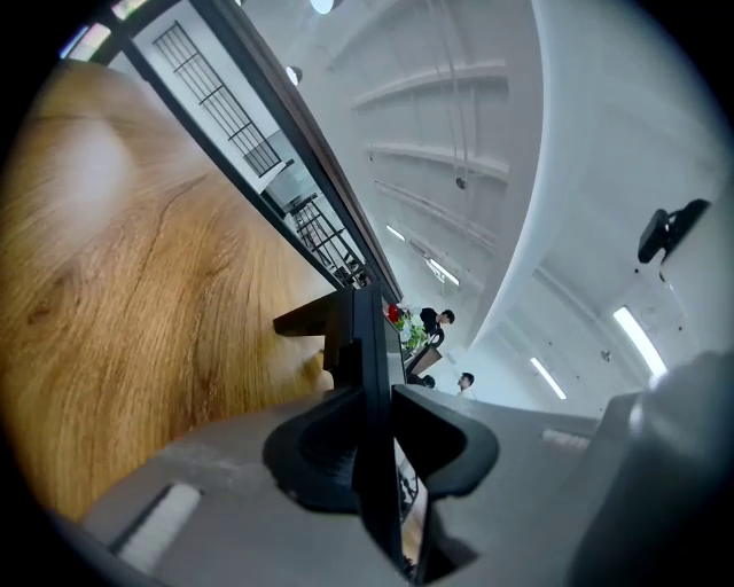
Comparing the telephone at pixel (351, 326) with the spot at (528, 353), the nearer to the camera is the telephone at pixel (351, 326).
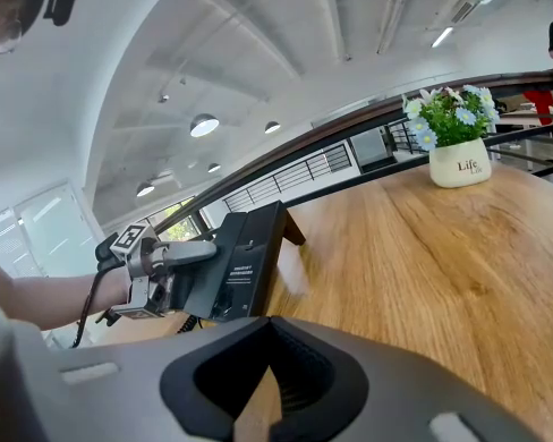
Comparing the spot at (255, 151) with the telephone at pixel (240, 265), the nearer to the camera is the telephone at pixel (240, 265).
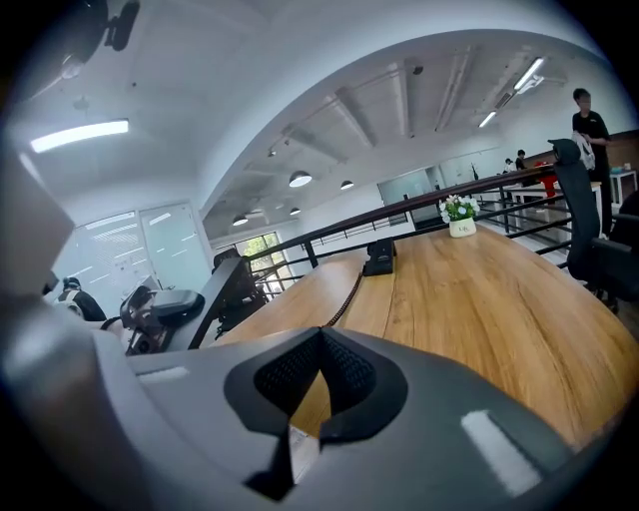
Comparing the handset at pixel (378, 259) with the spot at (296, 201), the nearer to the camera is the handset at pixel (378, 259).
